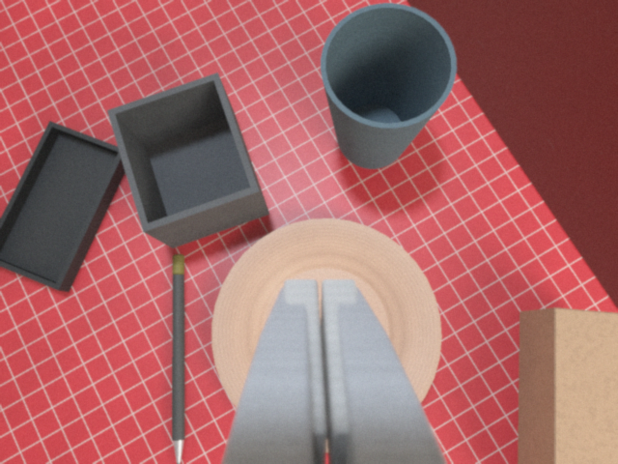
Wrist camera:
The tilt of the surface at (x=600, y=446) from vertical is 90 degrees.
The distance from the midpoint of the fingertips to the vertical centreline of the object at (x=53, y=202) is 0.22 metres.
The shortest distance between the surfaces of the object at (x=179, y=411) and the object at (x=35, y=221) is 0.06 metres.
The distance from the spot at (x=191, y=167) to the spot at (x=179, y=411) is 0.18 metres.
